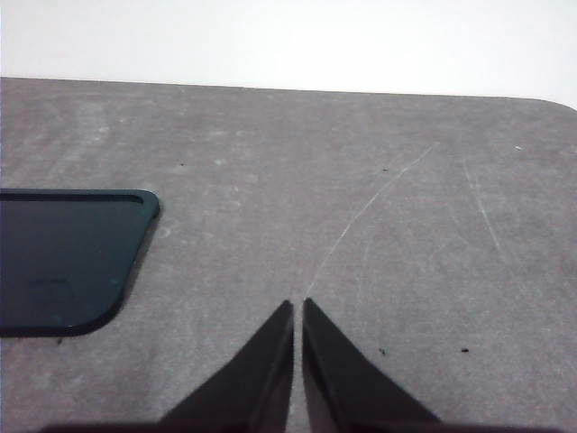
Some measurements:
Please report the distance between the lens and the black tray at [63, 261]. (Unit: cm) 30.2 centimetres
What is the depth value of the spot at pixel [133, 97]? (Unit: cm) 62.1 centimetres
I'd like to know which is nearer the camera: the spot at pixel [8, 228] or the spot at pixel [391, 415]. the spot at pixel [391, 415]
